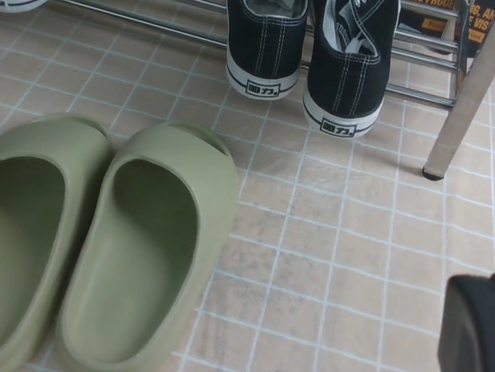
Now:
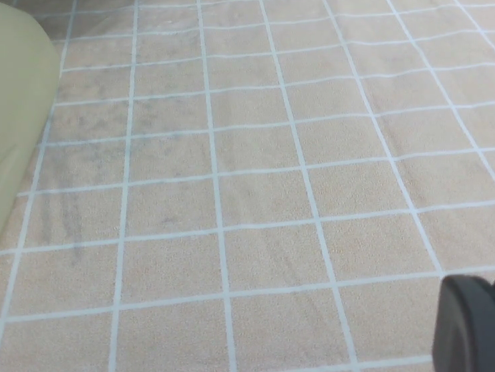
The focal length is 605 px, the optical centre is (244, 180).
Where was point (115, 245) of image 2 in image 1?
out of view
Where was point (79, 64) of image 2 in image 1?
[251, 200]
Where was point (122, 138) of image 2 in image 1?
[265, 285]
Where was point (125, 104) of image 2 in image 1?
[273, 252]
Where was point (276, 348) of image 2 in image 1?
out of view
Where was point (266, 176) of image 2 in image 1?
[351, 360]
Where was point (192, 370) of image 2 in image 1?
out of view
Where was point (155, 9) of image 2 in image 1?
[317, 162]
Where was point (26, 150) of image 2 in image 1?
[205, 280]
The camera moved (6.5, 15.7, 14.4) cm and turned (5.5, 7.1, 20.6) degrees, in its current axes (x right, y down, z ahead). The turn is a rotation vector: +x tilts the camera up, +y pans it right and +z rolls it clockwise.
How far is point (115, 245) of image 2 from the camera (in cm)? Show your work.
Match in image 1: out of view, so can't triangulate
Depth ≈ 29.0 cm
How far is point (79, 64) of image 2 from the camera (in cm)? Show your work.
Match in image 1: (251, 200)
Lens distortion: small
With the camera's turn undone = (251, 200) rotated by (-5.5, -7.1, -20.6) degrees = (194, 267)
Shift in y = 267 - 64 = 203 px
Pixels from centre = 267 - 180 = 87 px
Depth = (focal length × move down - pixels from centre × move ahead) / shift = (605 × 15.7 - 87 × 14.4) / 203 = (9498.5 - 1252.8) / 203 = 8245.7 / 203 = 40.6 cm
